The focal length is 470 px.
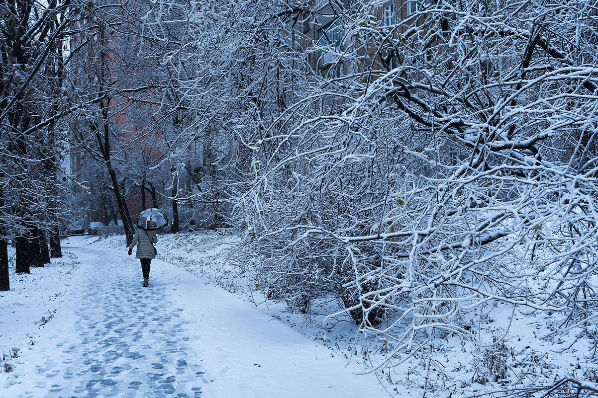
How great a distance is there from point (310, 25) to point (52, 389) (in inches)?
203

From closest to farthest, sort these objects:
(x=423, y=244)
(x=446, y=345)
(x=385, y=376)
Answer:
(x=423, y=244) → (x=385, y=376) → (x=446, y=345)

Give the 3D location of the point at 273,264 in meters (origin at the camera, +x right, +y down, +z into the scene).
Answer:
(-0.41, 1.05, 7.50)

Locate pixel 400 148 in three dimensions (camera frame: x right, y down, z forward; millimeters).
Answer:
(1135, -563, 5223)

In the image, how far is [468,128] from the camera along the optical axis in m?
4.50

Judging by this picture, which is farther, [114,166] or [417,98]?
[114,166]

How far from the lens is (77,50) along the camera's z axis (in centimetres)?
1155

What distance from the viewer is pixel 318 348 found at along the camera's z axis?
6.52m

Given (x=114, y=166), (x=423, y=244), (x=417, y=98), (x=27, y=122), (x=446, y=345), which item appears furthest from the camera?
(x=114, y=166)

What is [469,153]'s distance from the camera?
5.36 m

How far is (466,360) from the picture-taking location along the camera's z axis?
593 cm

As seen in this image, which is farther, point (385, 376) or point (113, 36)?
point (113, 36)

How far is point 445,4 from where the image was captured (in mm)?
4016

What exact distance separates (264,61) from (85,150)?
16055 mm

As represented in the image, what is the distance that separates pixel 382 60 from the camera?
15.1ft

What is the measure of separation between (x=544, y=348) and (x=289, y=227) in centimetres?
388

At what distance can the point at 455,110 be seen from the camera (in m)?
4.47

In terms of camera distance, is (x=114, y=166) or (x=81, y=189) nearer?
(x=81, y=189)

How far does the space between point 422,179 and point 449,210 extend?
2.21 metres

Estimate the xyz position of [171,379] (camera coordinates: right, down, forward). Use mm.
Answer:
(-1428, 2021, 5215)

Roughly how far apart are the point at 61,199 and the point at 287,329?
35.3 feet

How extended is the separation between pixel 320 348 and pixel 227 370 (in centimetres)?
151

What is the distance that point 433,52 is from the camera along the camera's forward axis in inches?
203
